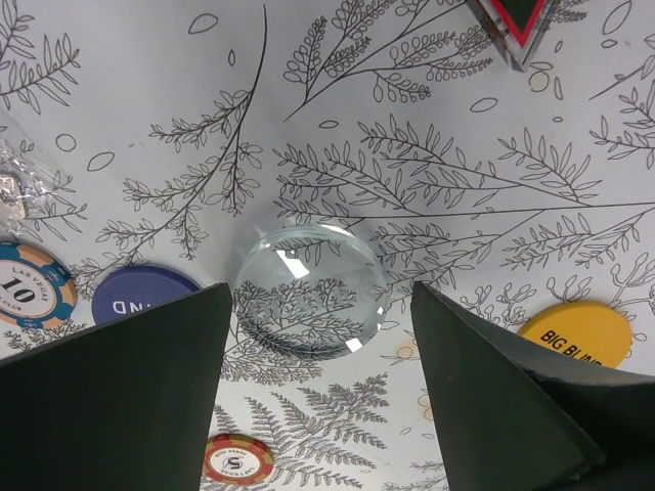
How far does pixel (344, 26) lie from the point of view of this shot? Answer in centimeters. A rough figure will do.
I'd say 11 centimeters.
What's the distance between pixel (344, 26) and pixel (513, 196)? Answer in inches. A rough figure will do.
They're about 3 inches apart.
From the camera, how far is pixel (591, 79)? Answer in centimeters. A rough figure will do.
It's roughly 12 centimeters from the lens.
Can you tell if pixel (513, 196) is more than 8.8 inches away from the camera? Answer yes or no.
no
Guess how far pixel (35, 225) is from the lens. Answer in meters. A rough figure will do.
Close to 0.14 meters.
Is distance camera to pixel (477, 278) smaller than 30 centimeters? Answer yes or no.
yes
